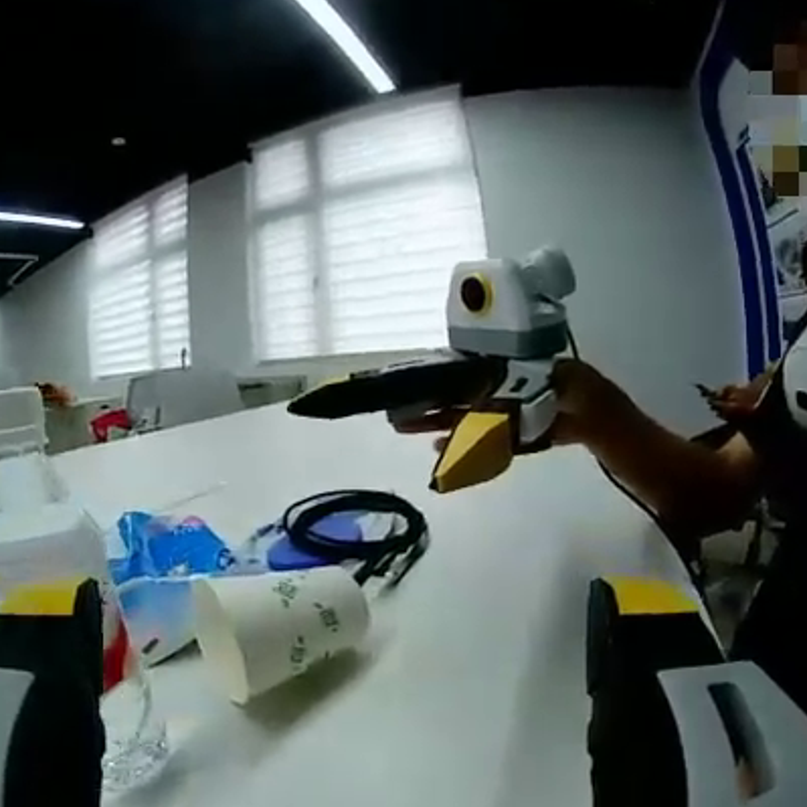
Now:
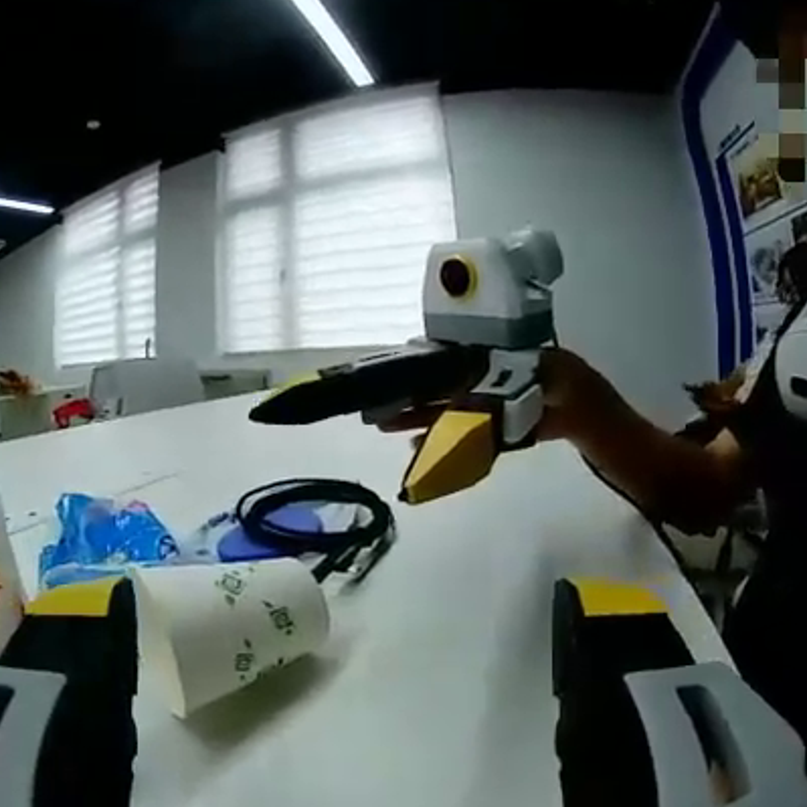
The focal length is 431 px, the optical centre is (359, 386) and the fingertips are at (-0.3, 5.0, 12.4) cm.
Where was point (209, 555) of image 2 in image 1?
[259, 563]
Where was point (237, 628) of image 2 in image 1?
[291, 626]
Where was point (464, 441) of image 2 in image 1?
[484, 439]
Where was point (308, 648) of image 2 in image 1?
[350, 643]
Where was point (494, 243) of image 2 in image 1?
[509, 263]
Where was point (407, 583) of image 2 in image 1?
[439, 586]
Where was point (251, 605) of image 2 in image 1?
[304, 607]
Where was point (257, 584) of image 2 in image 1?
[308, 589]
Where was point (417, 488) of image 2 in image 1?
[444, 479]
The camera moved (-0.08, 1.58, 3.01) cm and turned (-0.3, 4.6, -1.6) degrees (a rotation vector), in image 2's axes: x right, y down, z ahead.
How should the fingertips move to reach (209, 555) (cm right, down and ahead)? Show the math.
Same point in image 1: (259, 563)
Lens distortion: too large to triangulate
Estimated depth ≈ 29.1 cm
Right of the camera ≈ -11.3 cm
Down from the camera ≈ 12.6 cm
From the fingertips = (right, down, depth) − fingertips = (-11.3, 12.6, 29.1) − (-0.3, 5.0, 12.4) = (-11.0, 7.6, 16.7) cm
Between the fingers? no
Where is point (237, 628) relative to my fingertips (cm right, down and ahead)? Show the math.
Same point in image 1: (291, 626)
Lens distortion: too large to triangulate
Estimated depth ≈ 14.7 cm
Right of the camera ≈ -4.9 cm
Down from the camera ≈ 9.6 cm
From the fingertips = (right, down, depth) − fingertips = (-4.9, 9.6, 14.7) − (-0.3, 5.0, 12.4) = (-4.6, 4.6, 2.3) cm
Between the fingers? no
